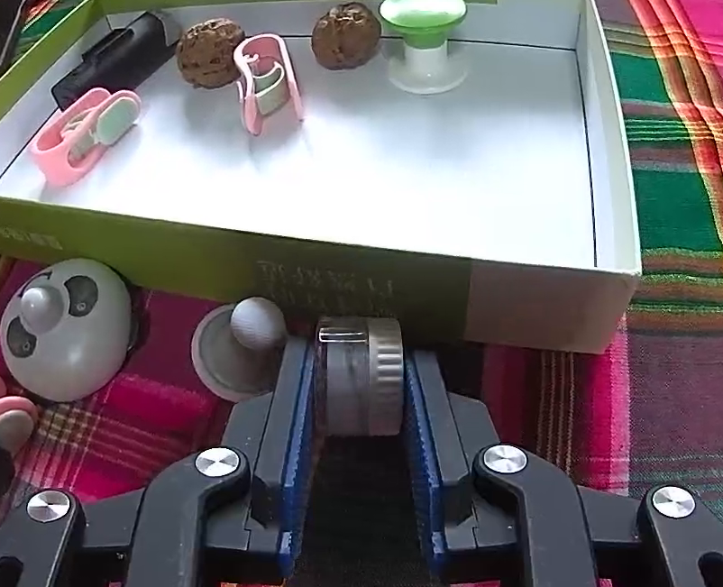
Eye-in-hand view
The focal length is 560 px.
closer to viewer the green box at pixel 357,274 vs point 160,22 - The green box at pixel 357,274
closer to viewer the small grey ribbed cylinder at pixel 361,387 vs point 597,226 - The small grey ribbed cylinder at pixel 361,387
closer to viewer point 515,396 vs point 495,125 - Point 515,396
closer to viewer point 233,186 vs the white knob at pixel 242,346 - The white knob at pixel 242,346
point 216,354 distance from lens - 13cm
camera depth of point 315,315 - 15cm
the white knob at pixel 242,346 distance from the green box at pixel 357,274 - 3cm
